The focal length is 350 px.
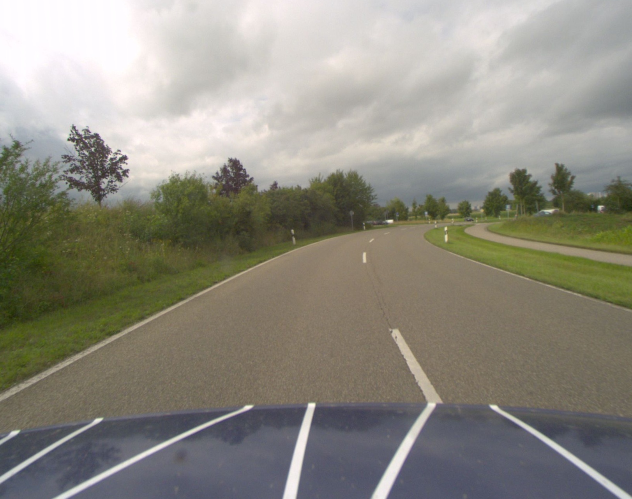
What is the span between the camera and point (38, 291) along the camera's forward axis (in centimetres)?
716

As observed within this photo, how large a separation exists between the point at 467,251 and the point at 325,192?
31.2 m

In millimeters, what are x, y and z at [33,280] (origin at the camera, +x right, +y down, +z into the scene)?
(-6413, 695, 8029)

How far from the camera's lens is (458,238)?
28305 millimetres

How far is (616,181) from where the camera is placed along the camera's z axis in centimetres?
4971

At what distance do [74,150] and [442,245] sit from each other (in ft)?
66.2

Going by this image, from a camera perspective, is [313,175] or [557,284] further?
[313,175]

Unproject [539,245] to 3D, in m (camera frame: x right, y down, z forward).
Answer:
(12.64, -0.26, 20.27)

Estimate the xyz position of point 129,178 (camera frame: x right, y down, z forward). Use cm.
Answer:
(-1073, -409, 2004)

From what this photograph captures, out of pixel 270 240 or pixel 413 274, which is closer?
pixel 413 274

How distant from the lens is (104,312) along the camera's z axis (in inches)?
281

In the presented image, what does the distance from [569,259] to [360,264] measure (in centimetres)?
762

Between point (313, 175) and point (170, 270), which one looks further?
point (313, 175)

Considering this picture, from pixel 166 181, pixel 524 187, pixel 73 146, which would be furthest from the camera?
pixel 524 187

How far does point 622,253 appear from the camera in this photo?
47.5 feet

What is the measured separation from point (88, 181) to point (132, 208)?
5306mm

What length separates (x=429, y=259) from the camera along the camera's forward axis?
1464cm

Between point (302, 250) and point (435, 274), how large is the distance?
1008 cm

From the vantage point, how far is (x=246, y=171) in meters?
38.9

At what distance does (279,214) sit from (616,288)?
73.6 feet

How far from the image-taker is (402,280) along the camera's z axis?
32.4ft

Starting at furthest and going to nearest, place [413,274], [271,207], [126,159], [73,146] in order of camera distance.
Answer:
[271,207] > [126,159] > [73,146] > [413,274]

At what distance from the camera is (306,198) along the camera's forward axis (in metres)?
36.6
